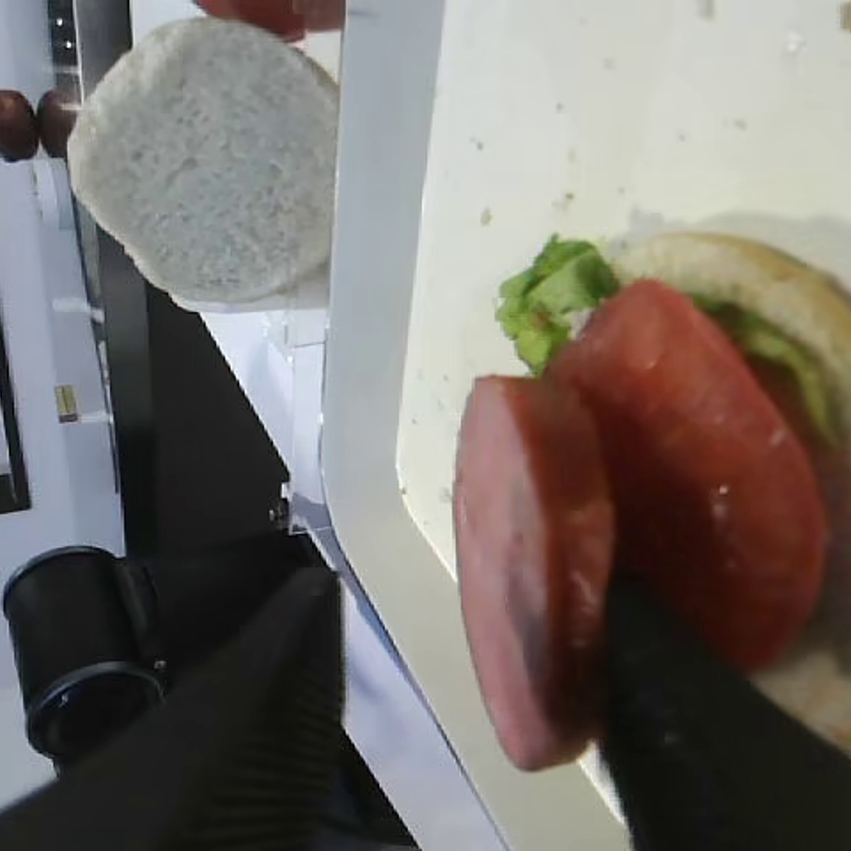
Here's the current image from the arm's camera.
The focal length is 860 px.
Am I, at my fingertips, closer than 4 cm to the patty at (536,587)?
Yes
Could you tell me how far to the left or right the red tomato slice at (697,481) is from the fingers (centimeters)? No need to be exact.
Roughly 3 cm to the right for the red tomato slice at (697,481).
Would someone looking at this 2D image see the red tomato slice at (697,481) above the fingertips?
Yes.
